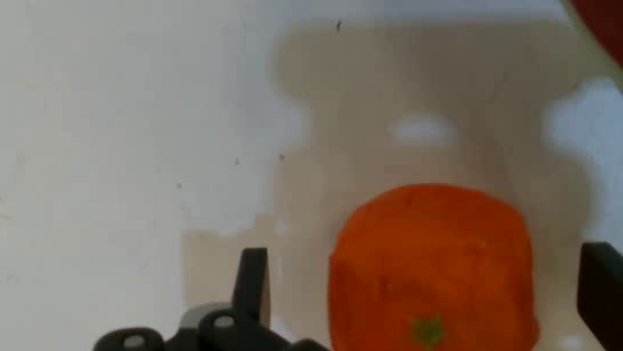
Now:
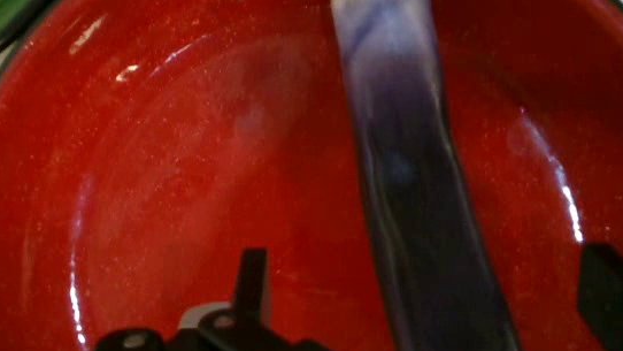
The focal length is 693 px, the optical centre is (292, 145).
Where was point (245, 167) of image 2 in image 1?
out of view
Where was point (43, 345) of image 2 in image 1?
out of view
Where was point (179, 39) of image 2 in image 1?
out of view
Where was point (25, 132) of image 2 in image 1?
out of view
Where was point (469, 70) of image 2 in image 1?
out of view
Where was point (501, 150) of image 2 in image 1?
out of view
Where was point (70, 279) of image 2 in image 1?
out of view
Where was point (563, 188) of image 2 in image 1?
out of view
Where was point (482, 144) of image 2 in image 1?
out of view
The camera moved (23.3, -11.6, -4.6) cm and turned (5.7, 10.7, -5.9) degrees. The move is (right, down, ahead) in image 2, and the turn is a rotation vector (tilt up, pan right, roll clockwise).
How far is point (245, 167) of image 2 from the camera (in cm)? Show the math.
Match in image 1: out of view, so can't triangulate
Depth by eye ≈ 25.1 cm
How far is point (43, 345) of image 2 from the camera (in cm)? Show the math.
Match in image 1: out of view, so can't triangulate
Depth by eye ≈ 24.8 cm
